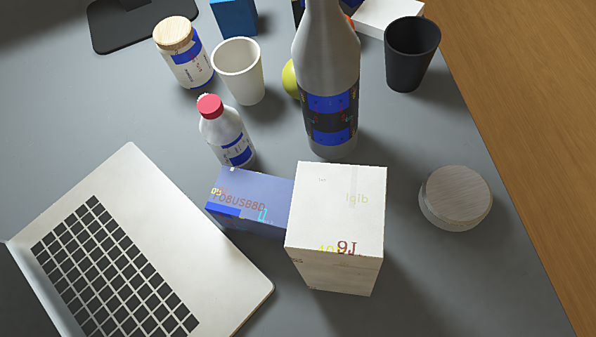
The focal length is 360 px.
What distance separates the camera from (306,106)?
0.444 m

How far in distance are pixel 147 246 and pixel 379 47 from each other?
1.609 ft

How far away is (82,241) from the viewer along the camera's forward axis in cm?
51.5

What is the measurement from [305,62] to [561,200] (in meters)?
1.237

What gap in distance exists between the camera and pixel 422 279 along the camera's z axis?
44.7cm

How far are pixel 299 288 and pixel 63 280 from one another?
323mm

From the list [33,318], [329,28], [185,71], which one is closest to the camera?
[329,28]

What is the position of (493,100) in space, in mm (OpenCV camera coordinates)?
(771, -268, 1426)

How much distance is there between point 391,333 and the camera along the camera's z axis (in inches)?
16.73

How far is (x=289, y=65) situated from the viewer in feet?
1.816

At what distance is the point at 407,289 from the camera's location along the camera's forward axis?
44.4 centimetres

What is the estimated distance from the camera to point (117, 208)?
1.751 feet

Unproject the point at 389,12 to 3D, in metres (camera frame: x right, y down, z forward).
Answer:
(0.160, -0.271, 0.629)

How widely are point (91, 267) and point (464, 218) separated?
497 millimetres

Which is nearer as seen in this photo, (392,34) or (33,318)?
(33,318)

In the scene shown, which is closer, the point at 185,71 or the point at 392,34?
the point at 392,34

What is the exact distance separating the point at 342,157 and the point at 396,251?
0.511ft

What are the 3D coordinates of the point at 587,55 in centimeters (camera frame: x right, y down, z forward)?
(117.5, -45.8, 146.6)

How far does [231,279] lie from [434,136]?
35.3 centimetres

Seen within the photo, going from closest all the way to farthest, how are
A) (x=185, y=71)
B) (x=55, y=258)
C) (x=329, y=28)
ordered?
(x=329, y=28) → (x=55, y=258) → (x=185, y=71)

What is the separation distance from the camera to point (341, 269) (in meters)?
0.327

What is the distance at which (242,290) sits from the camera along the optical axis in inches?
18.00
